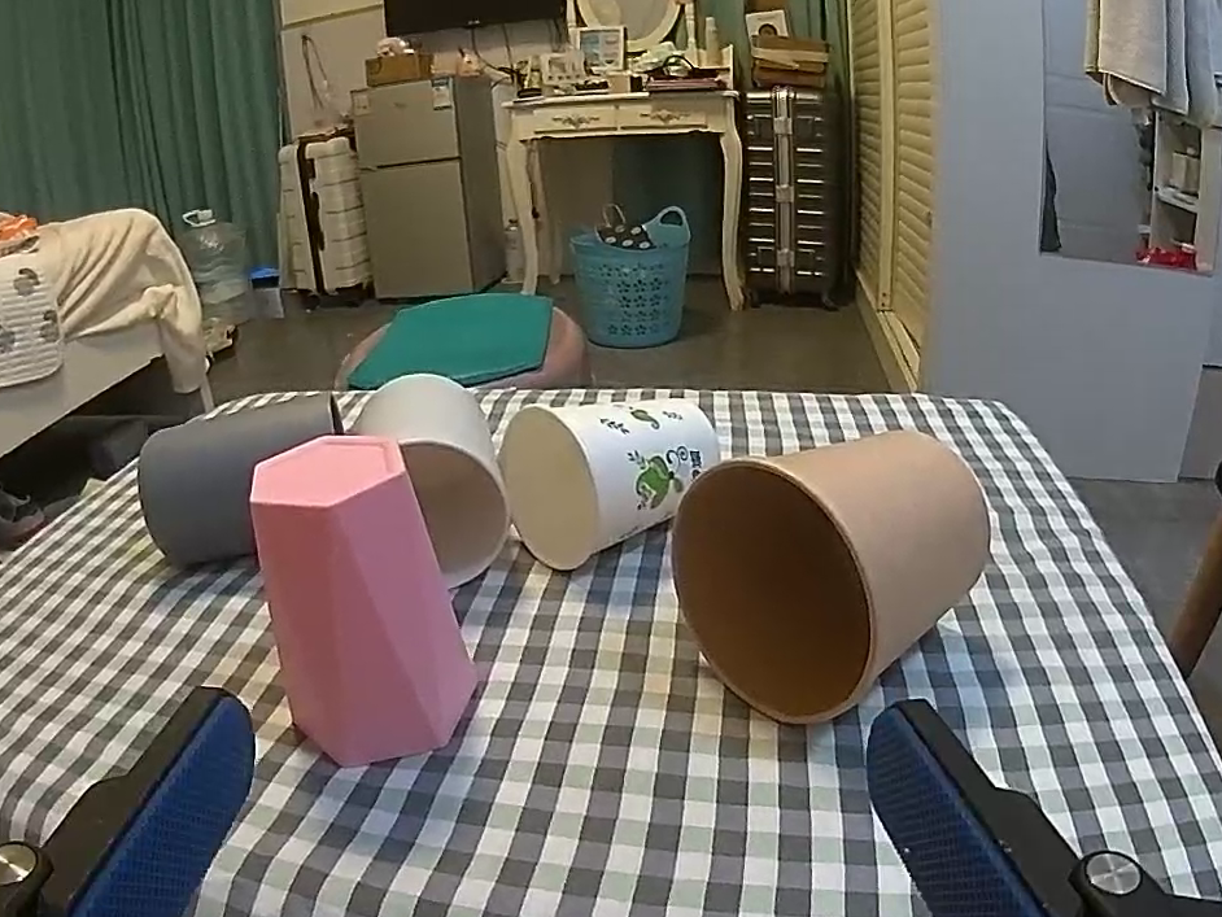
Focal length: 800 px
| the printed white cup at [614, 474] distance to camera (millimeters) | 319 |
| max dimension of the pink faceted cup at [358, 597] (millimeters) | 105 |
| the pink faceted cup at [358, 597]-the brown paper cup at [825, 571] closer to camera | pink faceted cup |
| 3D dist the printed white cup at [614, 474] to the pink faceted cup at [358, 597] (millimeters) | 128 |
